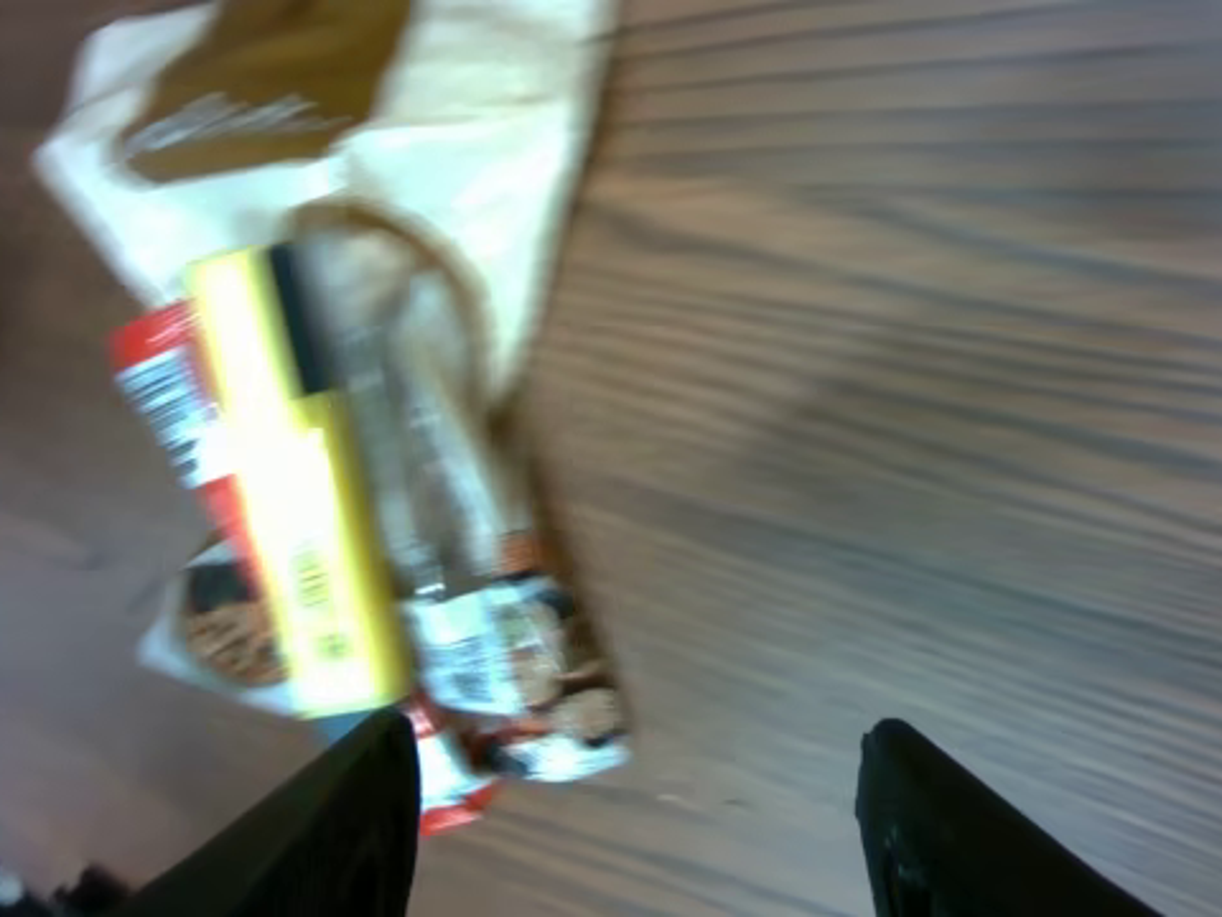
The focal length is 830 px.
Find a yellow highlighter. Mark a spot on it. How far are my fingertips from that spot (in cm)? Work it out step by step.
Where the fingertips would meet: pixel (645, 758), depth ~ 9.5 cm
Yellow highlighter: pixel (301, 482), depth ~ 18.5 cm
Ahead = object depth - fingertip depth = 18.5 - 9.5 = 9.0 cm
Right of the fingertips ~ -7.7 cm
Down from the fingertips ~ -2.9 cm
Distance = sqrt(ahead**2 + right**2 + down**2) = sqrt(9.0**2 + (-7.7)**2 + (-2.9)**2) = 12.2 cm
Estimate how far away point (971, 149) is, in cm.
15.1
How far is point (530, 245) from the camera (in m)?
0.19
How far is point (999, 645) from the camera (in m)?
0.17
